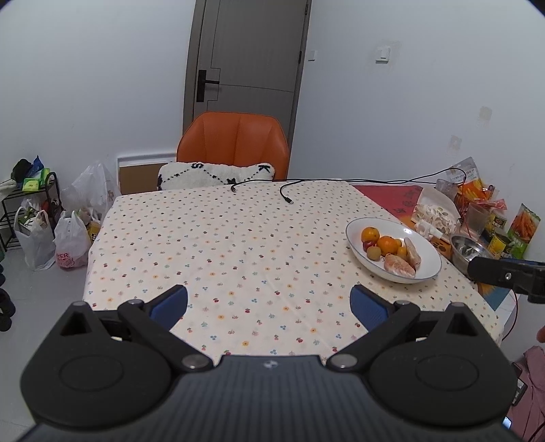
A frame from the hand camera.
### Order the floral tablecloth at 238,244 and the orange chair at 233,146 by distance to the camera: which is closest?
the floral tablecloth

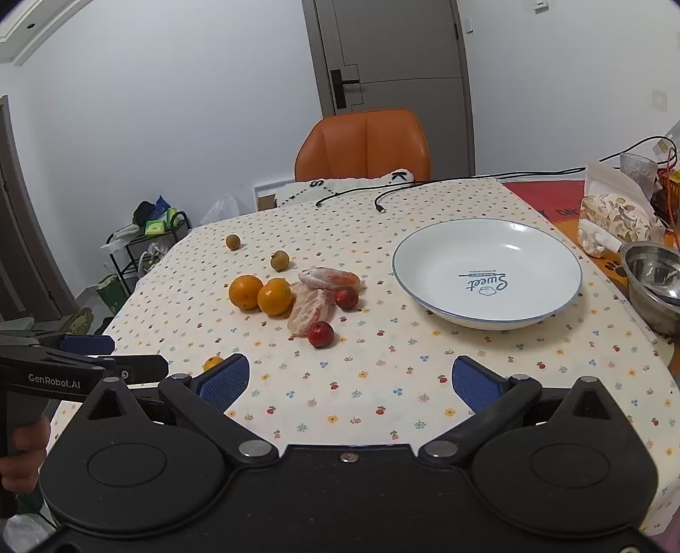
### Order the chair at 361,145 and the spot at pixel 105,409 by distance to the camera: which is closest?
the spot at pixel 105,409

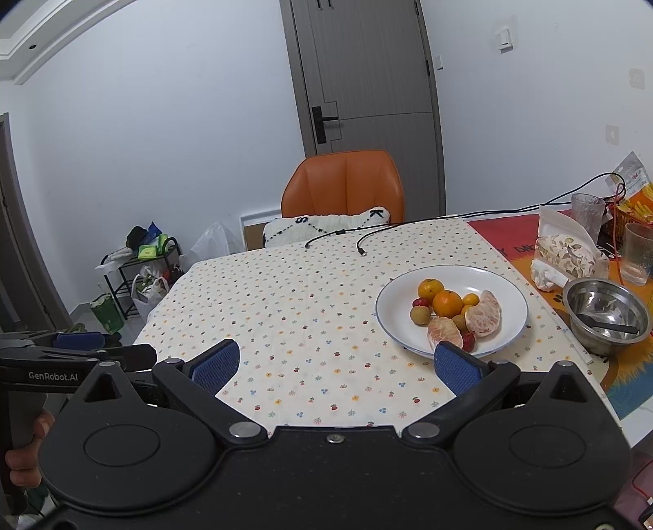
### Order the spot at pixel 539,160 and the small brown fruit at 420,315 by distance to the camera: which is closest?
the small brown fruit at 420,315

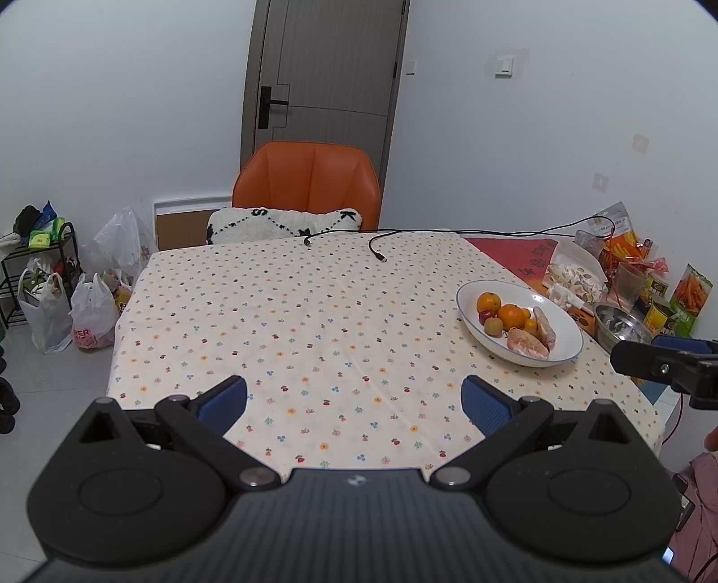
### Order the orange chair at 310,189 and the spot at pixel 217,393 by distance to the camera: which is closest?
the spot at pixel 217,393

